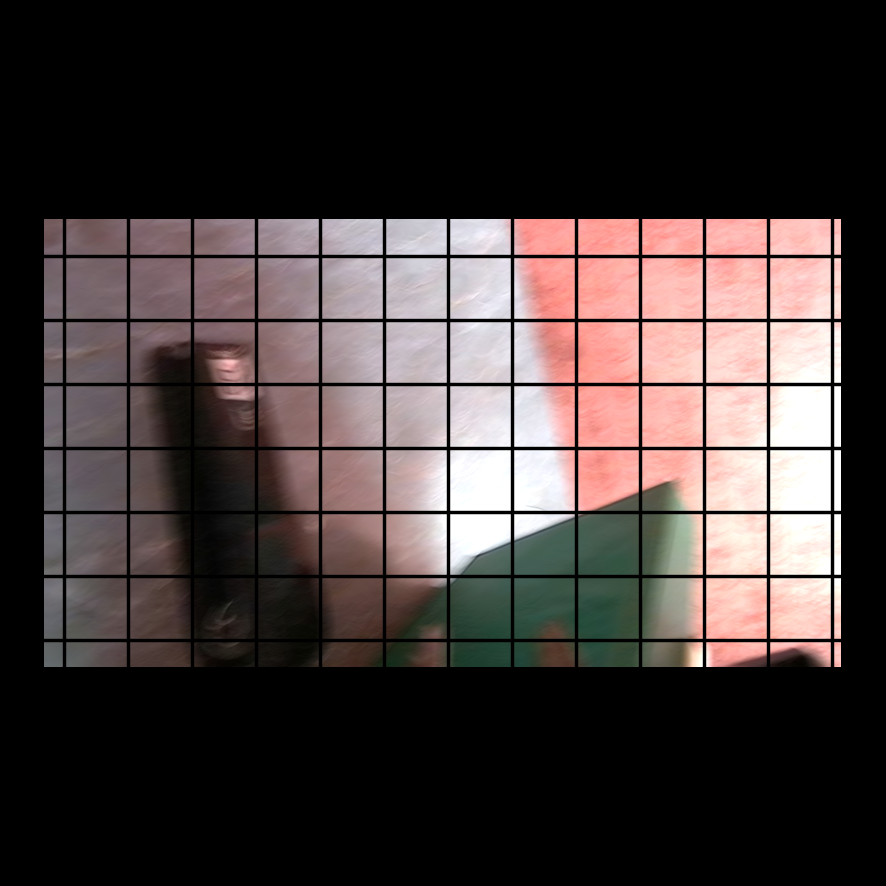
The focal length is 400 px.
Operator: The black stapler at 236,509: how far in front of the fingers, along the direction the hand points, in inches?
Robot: 3
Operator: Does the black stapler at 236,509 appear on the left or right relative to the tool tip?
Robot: left
